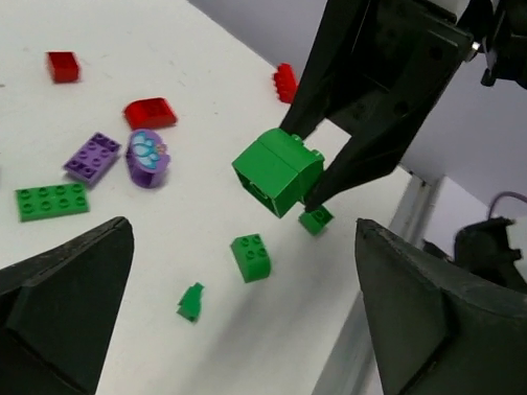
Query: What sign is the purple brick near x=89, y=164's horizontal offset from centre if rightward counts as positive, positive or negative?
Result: negative
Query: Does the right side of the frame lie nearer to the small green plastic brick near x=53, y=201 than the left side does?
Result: no
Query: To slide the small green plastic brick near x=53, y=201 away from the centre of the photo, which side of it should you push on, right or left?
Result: right
